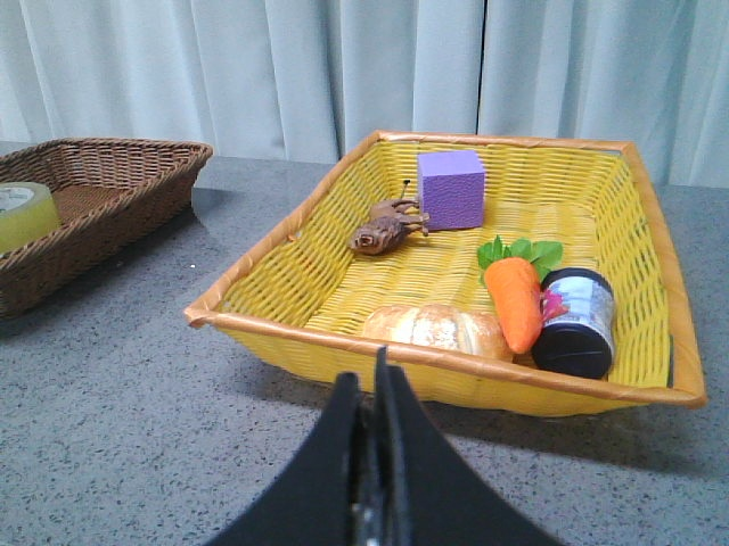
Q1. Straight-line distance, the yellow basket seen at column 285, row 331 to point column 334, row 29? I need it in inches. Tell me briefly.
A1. Roughly 21.6 in.

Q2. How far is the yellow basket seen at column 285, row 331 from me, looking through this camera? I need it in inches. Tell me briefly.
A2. Maybe 12.8 in.

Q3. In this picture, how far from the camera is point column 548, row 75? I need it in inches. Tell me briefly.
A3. Close to 27.5 in.

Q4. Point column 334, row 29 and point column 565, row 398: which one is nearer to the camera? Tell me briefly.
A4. Point column 565, row 398, it seems.

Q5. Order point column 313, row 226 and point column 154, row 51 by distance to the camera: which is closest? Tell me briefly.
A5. Should be point column 313, row 226.

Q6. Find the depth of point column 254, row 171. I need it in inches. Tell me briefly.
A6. About 31.7 in from the camera.

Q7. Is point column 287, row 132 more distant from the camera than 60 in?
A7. no

